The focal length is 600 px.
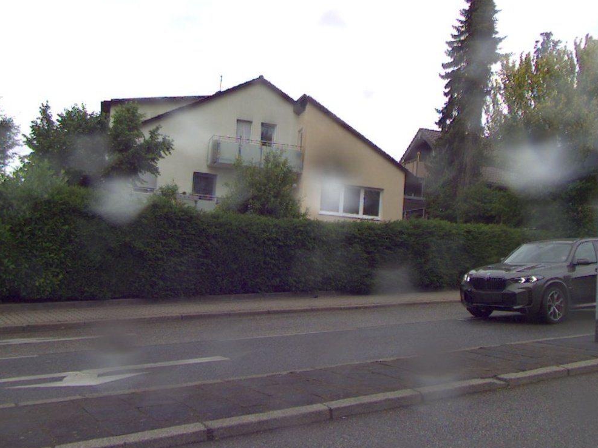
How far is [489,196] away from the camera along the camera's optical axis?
2692cm

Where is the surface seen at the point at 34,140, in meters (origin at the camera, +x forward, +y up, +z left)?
(24.03, 3.36, 11.06)

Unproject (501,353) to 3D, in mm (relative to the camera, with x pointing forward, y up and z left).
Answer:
(7869, -1578, -2533)

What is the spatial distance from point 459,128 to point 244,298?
2129cm

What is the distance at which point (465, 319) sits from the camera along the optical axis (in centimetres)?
1241

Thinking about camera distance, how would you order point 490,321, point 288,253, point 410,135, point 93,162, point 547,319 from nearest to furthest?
1. point 490,321
2. point 547,319
3. point 288,253
4. point 93,162
5. point 410,135

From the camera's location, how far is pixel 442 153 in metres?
33.5

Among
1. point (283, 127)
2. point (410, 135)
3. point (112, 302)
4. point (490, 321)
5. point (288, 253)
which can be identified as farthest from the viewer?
point (410, 135)

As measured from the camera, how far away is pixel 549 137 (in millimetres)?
26888

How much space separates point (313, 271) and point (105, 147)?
37.5ft

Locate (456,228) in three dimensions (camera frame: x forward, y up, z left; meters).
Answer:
(21.55, -0.17, -5.41)

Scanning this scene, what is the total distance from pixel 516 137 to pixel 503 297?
18.4 m

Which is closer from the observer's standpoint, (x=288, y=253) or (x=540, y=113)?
(x=288, y=253)

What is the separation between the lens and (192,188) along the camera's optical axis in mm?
33065

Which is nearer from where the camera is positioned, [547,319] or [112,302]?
[547,319]

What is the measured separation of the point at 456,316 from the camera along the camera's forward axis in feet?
43.1

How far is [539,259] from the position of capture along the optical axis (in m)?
13.3

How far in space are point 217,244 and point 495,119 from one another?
18793 millimetres

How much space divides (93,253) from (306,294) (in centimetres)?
613

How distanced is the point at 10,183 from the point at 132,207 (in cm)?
288

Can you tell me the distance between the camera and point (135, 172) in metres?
23.9

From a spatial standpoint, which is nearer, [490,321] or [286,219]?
[490,321]

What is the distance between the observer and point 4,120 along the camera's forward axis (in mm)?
16238
